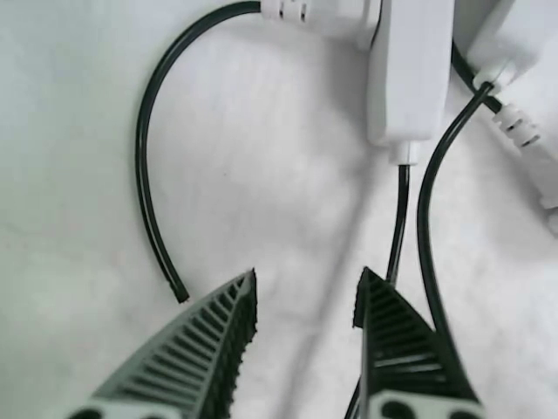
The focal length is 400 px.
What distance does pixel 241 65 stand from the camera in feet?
0.491

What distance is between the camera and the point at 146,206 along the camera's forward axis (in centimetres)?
15.4

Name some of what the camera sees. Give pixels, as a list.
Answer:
- black cable (140, 174)

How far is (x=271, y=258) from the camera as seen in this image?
0.154m

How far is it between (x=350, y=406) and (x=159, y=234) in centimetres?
10.1

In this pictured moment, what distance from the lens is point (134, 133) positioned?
6.14 inches

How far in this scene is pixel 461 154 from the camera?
0.148 metres

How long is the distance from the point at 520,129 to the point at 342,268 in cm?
7.9

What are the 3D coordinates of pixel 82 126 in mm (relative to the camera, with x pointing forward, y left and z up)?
(155, 74, 31)

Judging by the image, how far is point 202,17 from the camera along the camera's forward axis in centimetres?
14.9

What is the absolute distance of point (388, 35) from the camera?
4.74 inches

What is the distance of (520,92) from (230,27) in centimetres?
11.0

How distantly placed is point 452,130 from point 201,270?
104 mm

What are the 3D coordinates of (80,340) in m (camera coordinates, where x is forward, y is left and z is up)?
(0.160, 0.077, -0.054)

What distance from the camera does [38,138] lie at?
156mm
